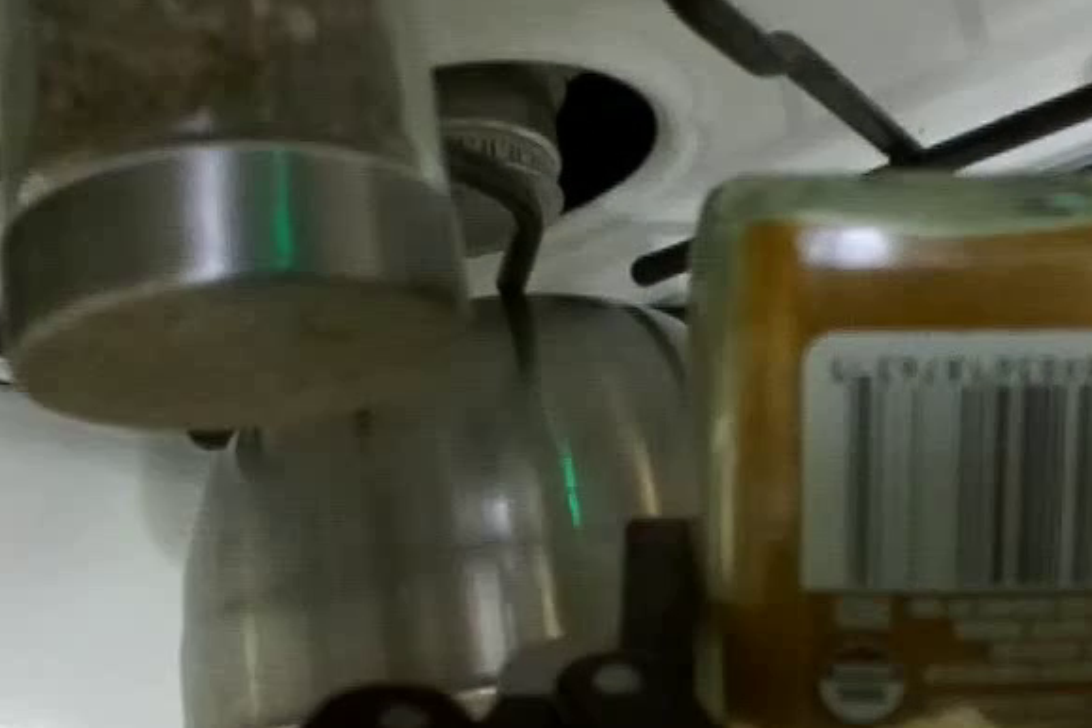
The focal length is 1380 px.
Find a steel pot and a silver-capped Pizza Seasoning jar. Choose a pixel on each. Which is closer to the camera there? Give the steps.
Steel pot: pixel (410, 529), depth: about 26.0 cm
Silver-capped Pizza Seasoning jar: pixel (232, 261), depth: about 11.8 cm
Comparison: 11.8 < 26.0
Closer to the camera: silver-capped Pizza Seasoning jar
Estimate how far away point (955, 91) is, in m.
0.339
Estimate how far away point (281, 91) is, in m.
0.125
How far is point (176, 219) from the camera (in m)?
0.118
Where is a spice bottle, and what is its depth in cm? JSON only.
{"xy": [955, 327], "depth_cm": 13.3}
